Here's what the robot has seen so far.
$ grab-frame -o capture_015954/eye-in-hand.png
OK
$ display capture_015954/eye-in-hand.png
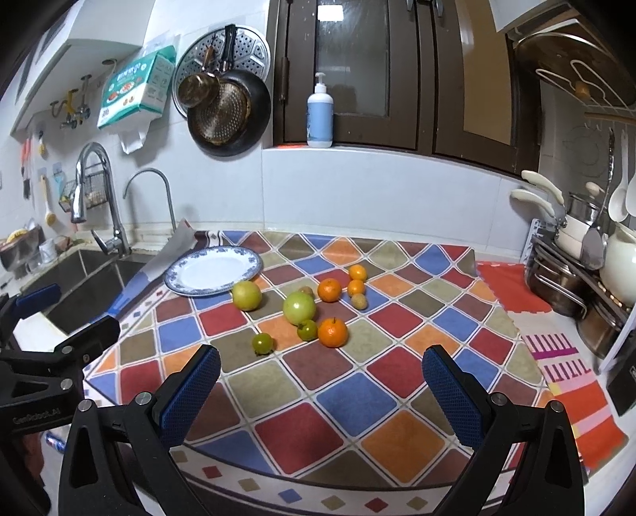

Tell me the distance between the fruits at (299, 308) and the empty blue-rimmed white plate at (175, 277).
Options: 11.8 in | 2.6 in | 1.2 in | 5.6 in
11.8 in
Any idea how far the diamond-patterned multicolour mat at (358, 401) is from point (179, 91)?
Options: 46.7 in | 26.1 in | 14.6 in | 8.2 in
26.1 in
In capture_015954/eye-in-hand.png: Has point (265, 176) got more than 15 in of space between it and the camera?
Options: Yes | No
Yes
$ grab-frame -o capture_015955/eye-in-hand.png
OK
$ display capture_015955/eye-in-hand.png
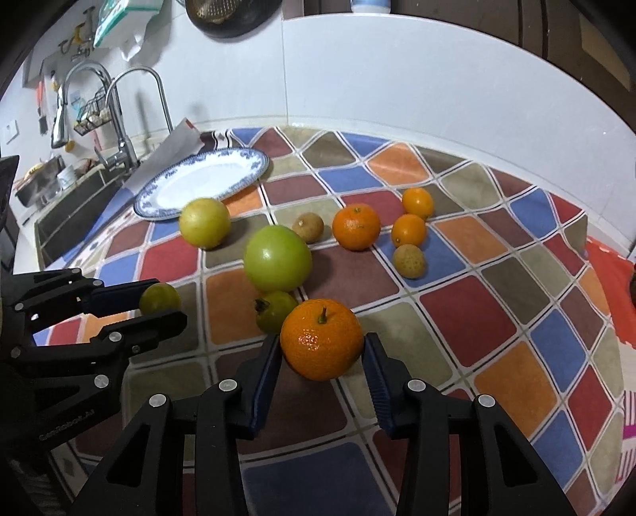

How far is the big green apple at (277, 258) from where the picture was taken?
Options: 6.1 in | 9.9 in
6.1 in
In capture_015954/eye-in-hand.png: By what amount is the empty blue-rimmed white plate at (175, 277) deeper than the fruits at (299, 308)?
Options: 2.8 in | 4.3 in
4.3 in
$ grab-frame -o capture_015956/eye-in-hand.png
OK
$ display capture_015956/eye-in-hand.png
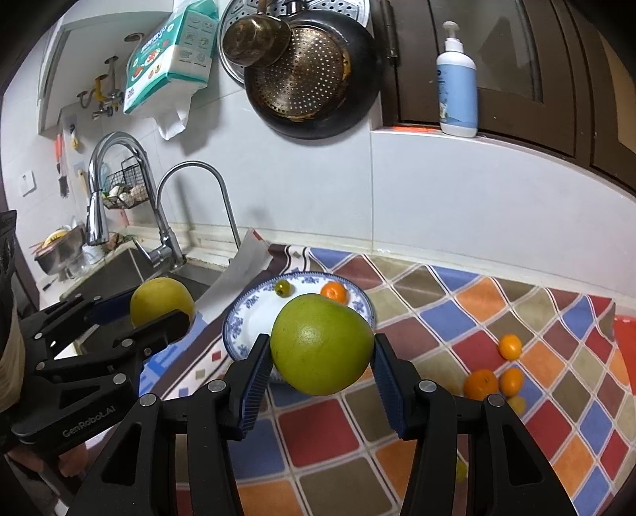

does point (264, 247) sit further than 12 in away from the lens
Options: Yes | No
Yes
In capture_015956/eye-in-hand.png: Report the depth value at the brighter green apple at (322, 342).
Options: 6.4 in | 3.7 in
3.7 in
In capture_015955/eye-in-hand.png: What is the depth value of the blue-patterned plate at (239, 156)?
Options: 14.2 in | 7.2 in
14.2 in
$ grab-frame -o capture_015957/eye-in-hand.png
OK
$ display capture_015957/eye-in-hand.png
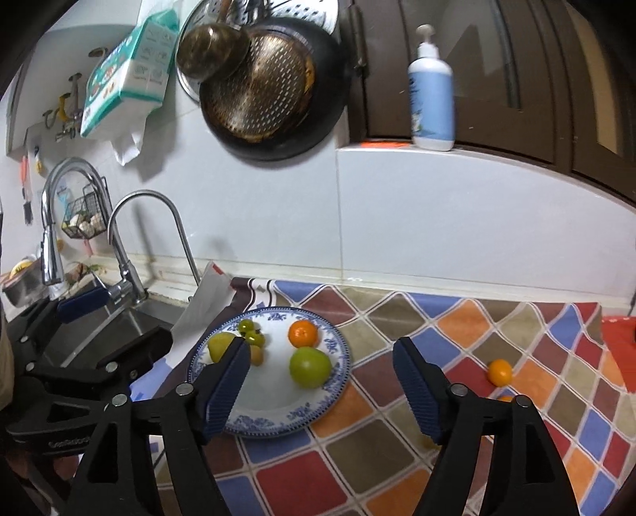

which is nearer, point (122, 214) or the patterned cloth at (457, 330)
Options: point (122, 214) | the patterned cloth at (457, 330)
the patterned cloth at (457, 330)
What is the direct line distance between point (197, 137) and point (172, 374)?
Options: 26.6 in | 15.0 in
15.0 in
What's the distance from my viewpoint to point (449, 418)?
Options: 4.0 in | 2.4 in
2.4 in
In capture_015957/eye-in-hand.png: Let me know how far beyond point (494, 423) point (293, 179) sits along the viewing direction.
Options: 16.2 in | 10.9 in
10.9 in
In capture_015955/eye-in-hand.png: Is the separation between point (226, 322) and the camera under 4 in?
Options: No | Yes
No
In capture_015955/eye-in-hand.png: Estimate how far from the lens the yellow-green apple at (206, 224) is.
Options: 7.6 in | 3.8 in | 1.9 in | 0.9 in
7.6 in
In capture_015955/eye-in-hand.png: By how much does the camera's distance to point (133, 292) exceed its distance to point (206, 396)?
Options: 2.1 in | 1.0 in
2.1 in
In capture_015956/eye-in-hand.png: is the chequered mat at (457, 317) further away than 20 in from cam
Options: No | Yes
No
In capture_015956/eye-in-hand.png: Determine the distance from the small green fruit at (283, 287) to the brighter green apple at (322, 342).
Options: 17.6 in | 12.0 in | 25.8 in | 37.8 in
12.0 in
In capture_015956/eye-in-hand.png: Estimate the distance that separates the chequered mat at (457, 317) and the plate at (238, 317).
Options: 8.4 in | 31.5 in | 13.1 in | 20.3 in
13.1 in
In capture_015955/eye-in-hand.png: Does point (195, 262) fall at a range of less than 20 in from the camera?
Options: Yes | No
Yes
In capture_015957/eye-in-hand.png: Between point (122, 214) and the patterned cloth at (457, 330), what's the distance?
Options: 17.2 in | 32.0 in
32.0 in
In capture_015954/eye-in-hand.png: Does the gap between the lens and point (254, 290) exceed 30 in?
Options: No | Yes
No
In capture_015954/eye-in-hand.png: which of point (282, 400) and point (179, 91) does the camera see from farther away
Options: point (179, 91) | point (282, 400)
point (179, 91)
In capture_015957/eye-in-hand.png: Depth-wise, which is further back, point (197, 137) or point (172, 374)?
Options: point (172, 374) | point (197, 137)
point (197, 137)
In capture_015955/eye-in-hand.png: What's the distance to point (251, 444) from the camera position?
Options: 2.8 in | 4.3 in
4.3 in
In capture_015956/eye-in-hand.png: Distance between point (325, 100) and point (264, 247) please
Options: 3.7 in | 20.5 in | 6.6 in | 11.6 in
11.6 in
